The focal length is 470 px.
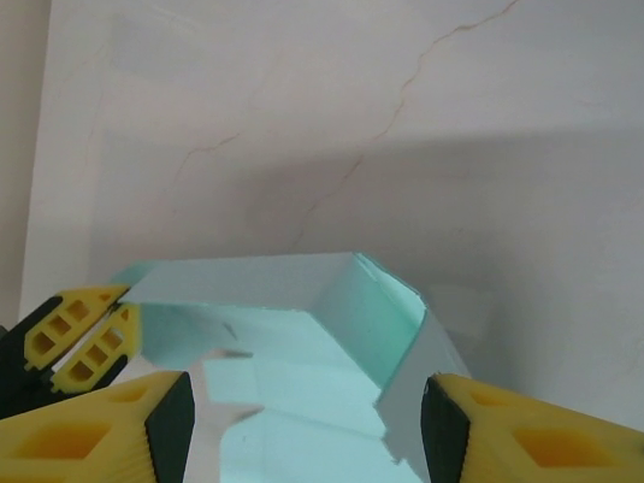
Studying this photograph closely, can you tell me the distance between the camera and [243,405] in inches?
14.21

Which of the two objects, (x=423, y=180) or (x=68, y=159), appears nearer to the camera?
(x=423, y=180)

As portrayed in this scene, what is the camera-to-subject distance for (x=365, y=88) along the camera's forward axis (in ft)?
0.985

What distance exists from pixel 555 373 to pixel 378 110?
0.573 ft

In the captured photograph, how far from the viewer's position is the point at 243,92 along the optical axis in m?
0.378

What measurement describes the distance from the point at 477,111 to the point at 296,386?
20.7 cm

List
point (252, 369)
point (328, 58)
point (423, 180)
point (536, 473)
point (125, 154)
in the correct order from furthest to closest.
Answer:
point (125, 154) > point (252, 369) > point (328, 58) > point (423, 180) > point (536, 473)

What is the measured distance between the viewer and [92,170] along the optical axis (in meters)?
0.552

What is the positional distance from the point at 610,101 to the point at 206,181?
0.977ft

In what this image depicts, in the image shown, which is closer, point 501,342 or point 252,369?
point 501,342

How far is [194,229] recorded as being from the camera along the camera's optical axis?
41.2 cm

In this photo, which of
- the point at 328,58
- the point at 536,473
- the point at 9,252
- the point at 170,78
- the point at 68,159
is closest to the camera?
the point at 536,473

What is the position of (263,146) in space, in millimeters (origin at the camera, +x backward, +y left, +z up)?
(-360, 45, 73)

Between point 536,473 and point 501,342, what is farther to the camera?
point 501,342

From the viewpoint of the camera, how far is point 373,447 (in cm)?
28.5

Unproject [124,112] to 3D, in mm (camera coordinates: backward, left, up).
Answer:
(-506, 217, 142)

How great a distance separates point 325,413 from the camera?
1.016ft

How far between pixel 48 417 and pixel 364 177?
0.247 m

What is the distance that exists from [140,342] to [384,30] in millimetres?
242

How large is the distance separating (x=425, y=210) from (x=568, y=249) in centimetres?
7.6

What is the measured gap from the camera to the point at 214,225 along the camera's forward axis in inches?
15.47

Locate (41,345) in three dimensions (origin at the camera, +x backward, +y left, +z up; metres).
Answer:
(-0.245, 0.149, -0.055)

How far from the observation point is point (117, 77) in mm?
523
